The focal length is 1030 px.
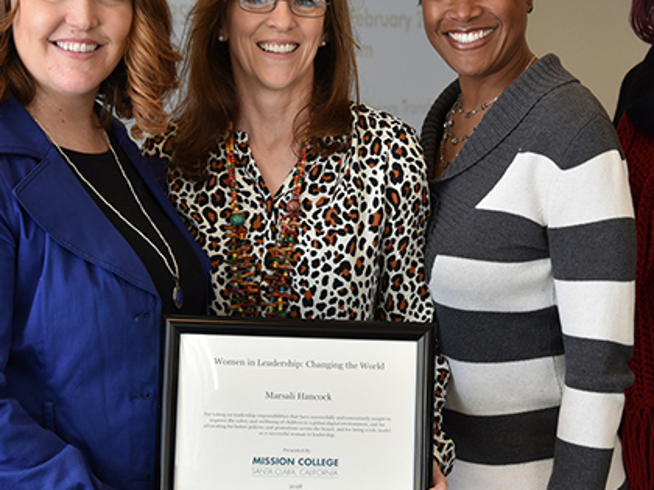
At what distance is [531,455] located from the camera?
64.4 inches

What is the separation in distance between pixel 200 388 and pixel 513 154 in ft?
1.98

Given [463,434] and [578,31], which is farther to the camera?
[578,31]

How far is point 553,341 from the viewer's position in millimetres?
1634

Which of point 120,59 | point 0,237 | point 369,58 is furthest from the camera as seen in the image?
point 369,58

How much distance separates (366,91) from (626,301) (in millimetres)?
3040

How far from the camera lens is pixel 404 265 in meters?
1.67

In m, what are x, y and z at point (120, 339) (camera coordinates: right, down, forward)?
(-0.27, 0.13, 1.38)

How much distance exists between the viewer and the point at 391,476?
1.46 metres

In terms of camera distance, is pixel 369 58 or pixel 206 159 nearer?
pixel 206 159

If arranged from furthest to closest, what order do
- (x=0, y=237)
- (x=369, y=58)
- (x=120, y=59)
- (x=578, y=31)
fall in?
(x=578, y=31) → (x=369, y=58) → (x=120, y=59) → (x=0, y=237)

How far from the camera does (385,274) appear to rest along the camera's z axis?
168cm

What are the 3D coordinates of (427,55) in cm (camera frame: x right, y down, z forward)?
(46, -86, 465)

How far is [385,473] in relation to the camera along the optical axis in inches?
57.4

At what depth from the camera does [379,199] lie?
64.1 inches

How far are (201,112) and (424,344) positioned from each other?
56 cm

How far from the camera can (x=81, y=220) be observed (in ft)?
4.50

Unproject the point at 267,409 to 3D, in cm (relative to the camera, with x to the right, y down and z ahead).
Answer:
(-8, 23, 143)

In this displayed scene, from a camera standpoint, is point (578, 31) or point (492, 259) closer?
point (492, 259)

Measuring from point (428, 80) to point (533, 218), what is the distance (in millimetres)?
3172

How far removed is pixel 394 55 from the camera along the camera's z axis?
454 cm

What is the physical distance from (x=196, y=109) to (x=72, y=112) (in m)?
0.24

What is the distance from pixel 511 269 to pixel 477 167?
0.59 feet
